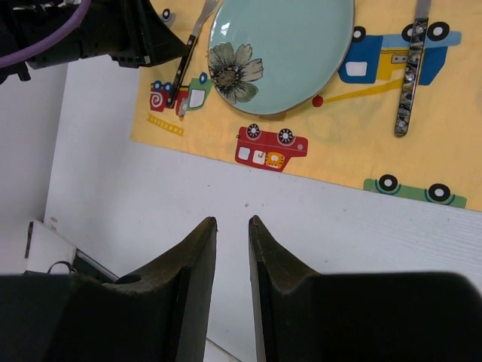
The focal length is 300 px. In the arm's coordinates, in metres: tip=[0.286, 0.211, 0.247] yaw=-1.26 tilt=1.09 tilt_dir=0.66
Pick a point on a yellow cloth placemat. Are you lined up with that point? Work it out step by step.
Yellow cloth placemat: at (345, 145)
Spot straight below the gripper: (345, 217)
Offset right in the image: about 0.005 m
Offset up in the image: about 0.079 m
Image right, in the arm's axes = (cos(yaw), sin(yaw)) = (cos(-1.26), sin(-1.26)) = (0.306, -0.952)
Image up, in the arm's axes = (-sin(yaw), cos(yaw)) = (0.952, 0.306)
Move = offset right * image right + offset up * image up = 0.005 * (0.306, -0.952) + 0.079 * (0.952, 0.306) = (0.077, 0.019) m
Target = tip + move = (0.286, 0.211) + (0.077, 0.019) = (0.363, 0.230) m
Distance to move = sqrt(0.077^2 + 0.019^2) = 0.079 m
Lined up (within 0.02 m)? 0.079 >= 0.02, so no
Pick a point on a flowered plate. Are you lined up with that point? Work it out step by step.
Flowered plate: at (276, 50)
Spot straight below the gripper: (345, 217)
Offset right in the image: about -0.069 m
Offset up in the image: about 0.208 m
Image right, in the arm's axes = (cos(yaw), sin(yaw)) = (cos(-1.26), sin(-1.26)) = (0.306, -0.952)
Image up, in the arm's axes = (-sin(yaw), cos(yaw)) = (0.952, 0.306)
Move = offset right * image right + offset up * image up = -0.069 * (0.306, -0.952) + 0.208 * (0.952, 0.306) = (0.177, 0.129) m
Target = tip + move = (0.286, 0.211) + (0.177, 0.129) = (0.463, 0.340) m
Distance to move = sqrt(0.177^2 + 0.129^2) = 0.219 m
Lined up (within 0.02 m)? 0.219 >= 0.02, so no
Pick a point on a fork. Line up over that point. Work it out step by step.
Fork: at (194, 34)
Spot straight below the gripper: (345, 217)
Offset right in the image: about -0.205 m
Offset up in the image: about 0.279 m
Image right, in the arm's axes = (cos(yaw), sin(yaw)) = (cos(-1.26), sin(-1.26)) = (0.306, -0.952)
Image up, in the arm's axes = (-sin(yaw), cos(yaw)) = (0.952, 0.306)
Move = offset right * image right + offset up * image up = -0.205 * (0.306, -0.952) + 0.279 * (0.952, 0.306) = (0.203, 0.281) m
Target = tip + move = (0.286, 0.211) + (0.203, 0.281) = (0.489, 0.492) m
Distance to move = sqrt(0.203^2 + 0.281^2) = 0.347 m
Already lined up (within 0.02 m)? 0.347 >= 0.02, so no
